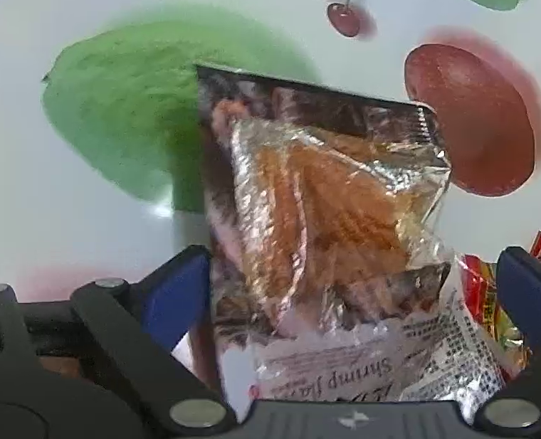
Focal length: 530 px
Between the surface at column 401, row 92 and the snack pack at column 349, row 371, the lens is nearest to the snack pack at column 349, row 371.
Of the surface at column 1, row 61 and the surface at column 215, row 13, the one sitting further away is the surface at column 215, row 13.
The camera sees the surface at column 496, row 56 at a depth of 0.271 metres.
Given the surface at column 233, row 189 and the surface at column 101, row 348, the farther one from the lens is the surface at column 233, row 189.
A straight line from the snack pack at column 349, row 371 to the surface at column 408, row 188 would be 0.061 metres long.
The z-distance from the camera to the surface at column 408, row 188 is 0.168 metres.
